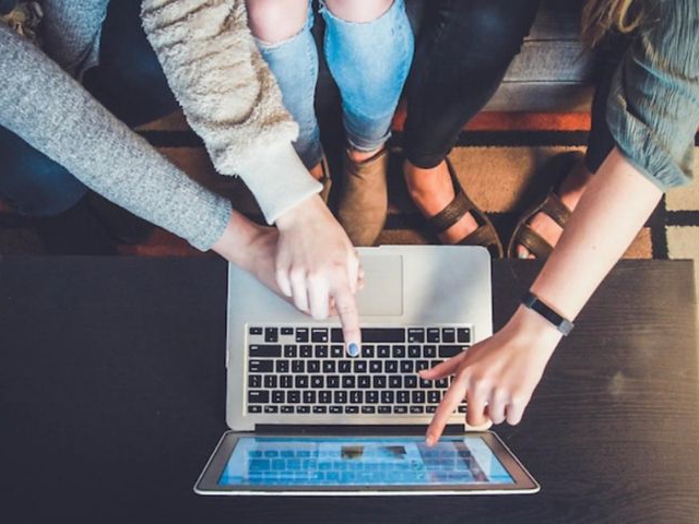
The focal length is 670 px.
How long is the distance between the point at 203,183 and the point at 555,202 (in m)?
0.65

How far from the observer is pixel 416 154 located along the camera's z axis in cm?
107

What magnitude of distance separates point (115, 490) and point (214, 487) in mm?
171

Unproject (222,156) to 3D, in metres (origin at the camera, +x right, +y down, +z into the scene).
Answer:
(-0.13, -0.11, 0.70)

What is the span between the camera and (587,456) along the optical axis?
2.41 ft

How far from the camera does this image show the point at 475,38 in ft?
2.84

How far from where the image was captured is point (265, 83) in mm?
714

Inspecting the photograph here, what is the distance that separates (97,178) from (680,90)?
60 centimetres

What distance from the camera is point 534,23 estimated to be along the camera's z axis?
1.01 m

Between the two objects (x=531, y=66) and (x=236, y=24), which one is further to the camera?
(x=531, y=66)

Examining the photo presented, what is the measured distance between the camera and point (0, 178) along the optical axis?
91 centimetres

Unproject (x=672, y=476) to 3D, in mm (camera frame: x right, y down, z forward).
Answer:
(351, 233, 729)

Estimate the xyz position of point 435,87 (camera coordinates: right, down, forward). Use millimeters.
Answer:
(118, -240, 928)

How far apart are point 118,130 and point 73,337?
242 mm

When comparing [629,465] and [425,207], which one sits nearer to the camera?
[629,465]

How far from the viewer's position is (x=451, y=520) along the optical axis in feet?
2.33

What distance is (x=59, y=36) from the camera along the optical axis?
85cm

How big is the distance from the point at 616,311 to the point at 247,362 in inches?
16.4

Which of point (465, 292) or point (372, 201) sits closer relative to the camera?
point (465, 292)

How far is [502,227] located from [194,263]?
0.69 meters

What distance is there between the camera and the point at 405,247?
2.52 feet
